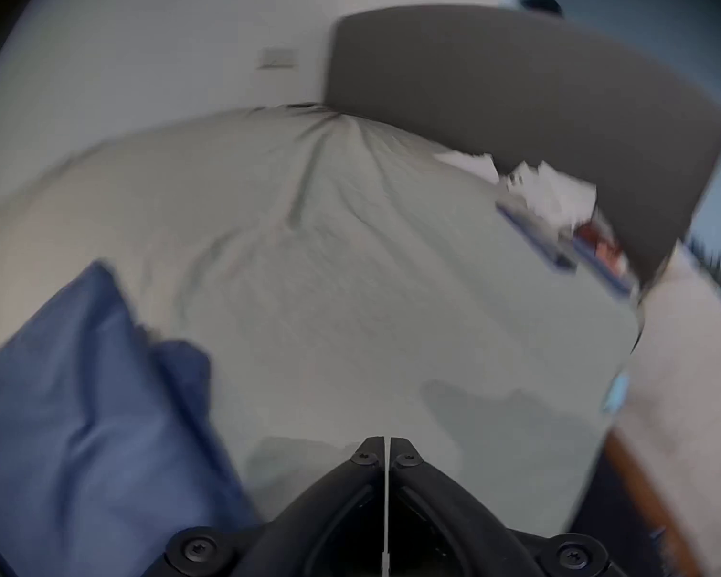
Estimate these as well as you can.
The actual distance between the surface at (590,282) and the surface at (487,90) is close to 58.0 cm.
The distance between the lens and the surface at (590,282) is 31.9 cm.
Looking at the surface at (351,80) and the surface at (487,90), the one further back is the surface at (351,80).
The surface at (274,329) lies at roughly 16.0 cm from the camera.
